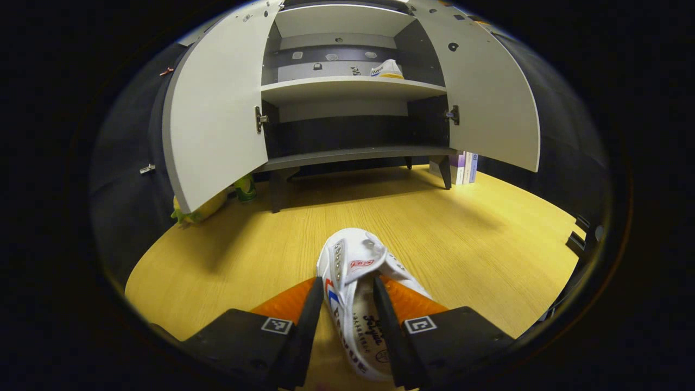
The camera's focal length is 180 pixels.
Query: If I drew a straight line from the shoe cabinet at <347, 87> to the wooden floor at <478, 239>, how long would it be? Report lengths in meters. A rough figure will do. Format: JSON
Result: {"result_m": 0.47}
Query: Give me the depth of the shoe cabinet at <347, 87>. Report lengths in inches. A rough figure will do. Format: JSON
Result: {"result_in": 14}
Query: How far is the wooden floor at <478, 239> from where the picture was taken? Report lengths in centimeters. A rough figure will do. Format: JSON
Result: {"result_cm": 24}
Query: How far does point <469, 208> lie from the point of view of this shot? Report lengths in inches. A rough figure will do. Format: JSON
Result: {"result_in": 13}
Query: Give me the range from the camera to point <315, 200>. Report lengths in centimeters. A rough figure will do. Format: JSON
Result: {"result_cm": 46}
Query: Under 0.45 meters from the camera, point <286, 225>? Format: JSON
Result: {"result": true}
